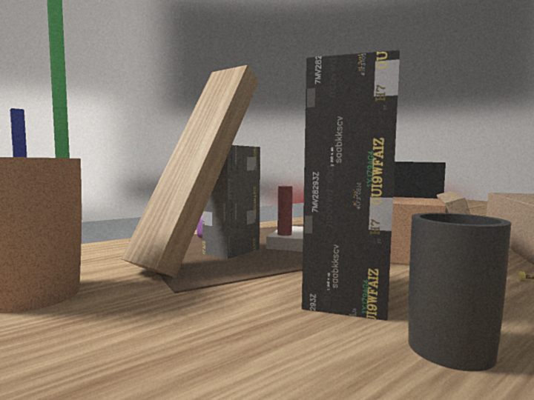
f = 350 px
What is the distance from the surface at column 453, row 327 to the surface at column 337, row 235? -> 9.5 cm
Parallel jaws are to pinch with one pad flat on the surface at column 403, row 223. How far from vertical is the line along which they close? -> 90°
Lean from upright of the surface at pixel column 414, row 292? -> 1°
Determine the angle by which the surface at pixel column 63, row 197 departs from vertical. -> 1°
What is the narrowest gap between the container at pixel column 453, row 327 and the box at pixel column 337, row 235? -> 2.0 cm
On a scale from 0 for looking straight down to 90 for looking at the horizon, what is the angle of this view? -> 84°
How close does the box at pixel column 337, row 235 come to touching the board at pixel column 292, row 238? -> 9.4 cm
